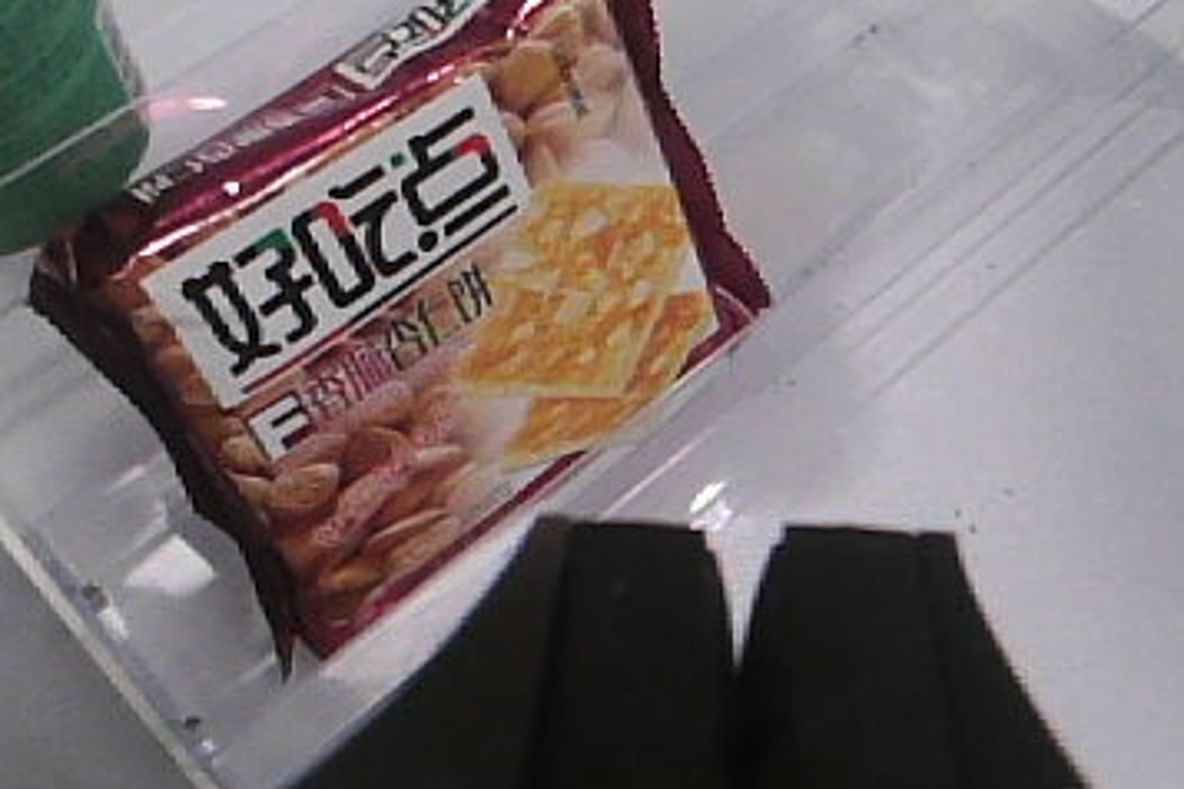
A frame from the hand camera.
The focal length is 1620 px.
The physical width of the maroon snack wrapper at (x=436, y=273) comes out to 13.6 cm.
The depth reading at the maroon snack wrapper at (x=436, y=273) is 34.9 cm.
